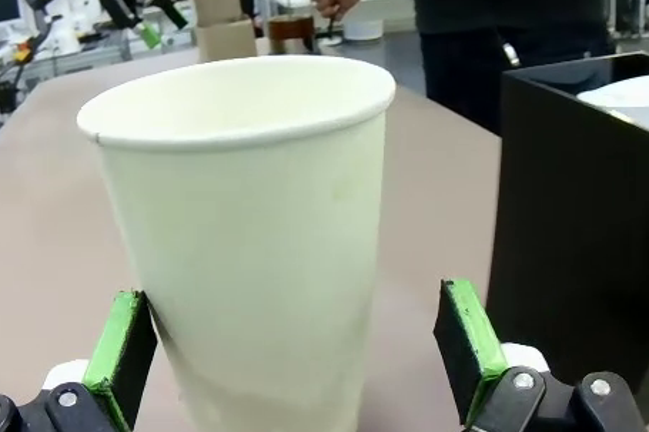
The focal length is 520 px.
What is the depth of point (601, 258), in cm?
16.8
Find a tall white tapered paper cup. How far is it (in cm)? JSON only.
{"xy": [243, 163], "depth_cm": 9.6}
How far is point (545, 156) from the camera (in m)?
0.192
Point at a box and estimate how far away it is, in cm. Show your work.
Position in the image: (221, 42)
Edge pixels: (198, 46), (255, 37)
Span in the image = √((255 - 198)² + (46 - 37)²) = 58 px
True span ≈ 9.3 cm
Distance = focal length × true span / span in the image = 520 × 9.3 / 58 = 83.4 cm
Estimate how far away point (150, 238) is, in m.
0.113
